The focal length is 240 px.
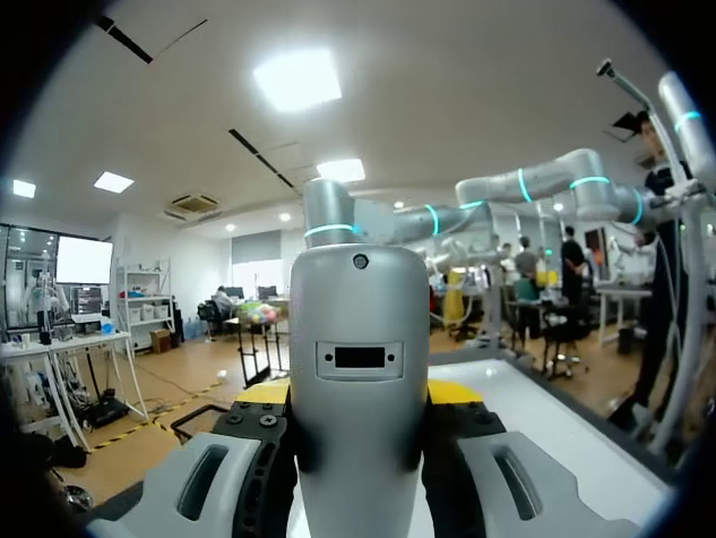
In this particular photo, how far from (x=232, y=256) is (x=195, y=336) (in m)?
2.178

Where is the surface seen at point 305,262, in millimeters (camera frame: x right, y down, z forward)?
(-17, -2, 77)

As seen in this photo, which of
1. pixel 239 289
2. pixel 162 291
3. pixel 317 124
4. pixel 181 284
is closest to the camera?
pixel 317 124

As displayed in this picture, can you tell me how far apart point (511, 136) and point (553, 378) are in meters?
2.711

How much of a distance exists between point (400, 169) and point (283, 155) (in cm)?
167.3

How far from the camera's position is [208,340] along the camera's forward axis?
413.3cm

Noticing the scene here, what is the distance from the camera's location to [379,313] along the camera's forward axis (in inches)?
2.79

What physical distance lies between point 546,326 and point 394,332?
2.433 meters

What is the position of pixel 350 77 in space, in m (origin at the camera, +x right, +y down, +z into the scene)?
(-0.075, -1.571, 1.504)

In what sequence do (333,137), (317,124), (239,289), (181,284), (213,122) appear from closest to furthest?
1. (213,122)
2. (317,124)
3. (333,137)
4. (181,284)
5. (239,289)

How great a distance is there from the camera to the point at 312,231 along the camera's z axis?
45.6cm

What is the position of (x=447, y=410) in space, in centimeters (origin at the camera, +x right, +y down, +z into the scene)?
(3.1, 4.9, 6.9)

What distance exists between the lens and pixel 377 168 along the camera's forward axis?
323.5 cm

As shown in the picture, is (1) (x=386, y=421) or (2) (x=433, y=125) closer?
(1) (x=386, y=421)

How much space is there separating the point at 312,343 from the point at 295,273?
0.079 feet

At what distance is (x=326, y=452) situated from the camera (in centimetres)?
6.4

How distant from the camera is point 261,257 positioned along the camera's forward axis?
17.420 feet

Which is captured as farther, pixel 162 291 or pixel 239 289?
pixel 239 289

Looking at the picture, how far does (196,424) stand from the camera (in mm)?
181

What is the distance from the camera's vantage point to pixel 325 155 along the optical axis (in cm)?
279.1

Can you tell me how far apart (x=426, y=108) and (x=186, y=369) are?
13.746 ft

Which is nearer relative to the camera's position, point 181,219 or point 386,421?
point 386,421

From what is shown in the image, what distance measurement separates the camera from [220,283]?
5136mm
